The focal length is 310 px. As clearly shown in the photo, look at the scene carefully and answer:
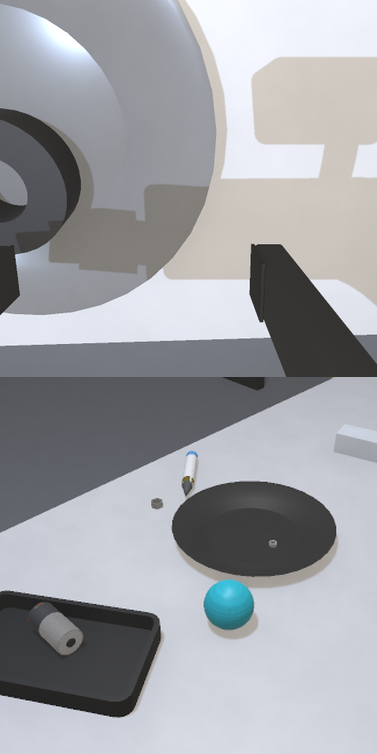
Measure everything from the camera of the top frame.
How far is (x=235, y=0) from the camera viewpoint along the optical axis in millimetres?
129

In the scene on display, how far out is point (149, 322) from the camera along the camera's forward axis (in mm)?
196

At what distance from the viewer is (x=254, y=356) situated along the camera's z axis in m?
1.064

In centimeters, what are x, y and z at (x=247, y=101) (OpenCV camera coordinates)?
(2.7, -4.1, 14.4)

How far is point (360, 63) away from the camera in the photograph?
13.8 cm

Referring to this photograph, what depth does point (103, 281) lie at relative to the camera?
0.165 metres

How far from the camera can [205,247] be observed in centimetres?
17.4

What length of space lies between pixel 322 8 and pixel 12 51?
134 millimetres

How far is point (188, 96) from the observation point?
5.04 inches

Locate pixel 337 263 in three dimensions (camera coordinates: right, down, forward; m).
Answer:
(0.086, 0.043, 0.178)

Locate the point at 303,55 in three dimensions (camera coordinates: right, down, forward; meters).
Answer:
(0.051, -0.059, 0.137)

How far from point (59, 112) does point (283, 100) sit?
10.4 centimetres

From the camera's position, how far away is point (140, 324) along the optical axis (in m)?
0.197

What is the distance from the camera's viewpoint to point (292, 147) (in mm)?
152
